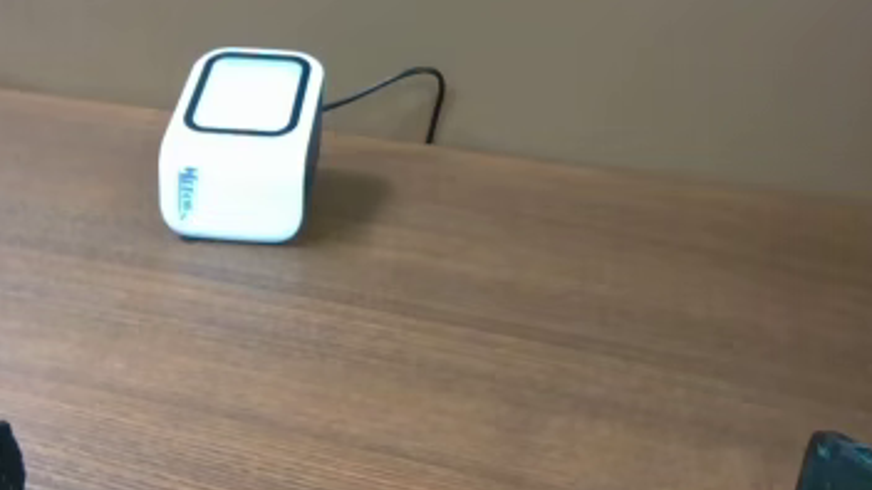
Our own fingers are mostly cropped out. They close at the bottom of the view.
Input: Is the white scanner at 236,159 left or right of the robot hand?
A: right B: left
Output: B: left
Input: How far in the gripper's pointing direction does the white scanner at 236,159 lie beyond the fingertips?
A: 6.8 inches B: 14.5 inches
Output: B: 14.5 inches
